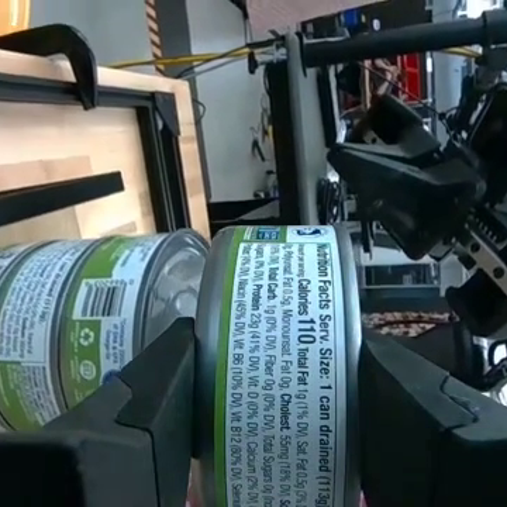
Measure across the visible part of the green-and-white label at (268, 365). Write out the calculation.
Actual span ≈ 2.4 cm
Edges: (218, 365), (343, 367)
Span in pixels = sqrt((343 - 218)^2 + (367 - 365)^2) = 125 px
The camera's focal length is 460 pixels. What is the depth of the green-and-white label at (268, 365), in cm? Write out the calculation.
Depth = focal length * actual span / span in pixels = 460 * 2.4 / 125 = 8.8 cm
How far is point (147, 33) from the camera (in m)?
2.30
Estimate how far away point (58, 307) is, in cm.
15.5
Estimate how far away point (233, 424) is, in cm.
8.4
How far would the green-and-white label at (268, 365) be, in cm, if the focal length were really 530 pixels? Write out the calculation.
Depth = focal length * actual span / span in pixels = 530 * 2.4 / 125 = 10.2 cm
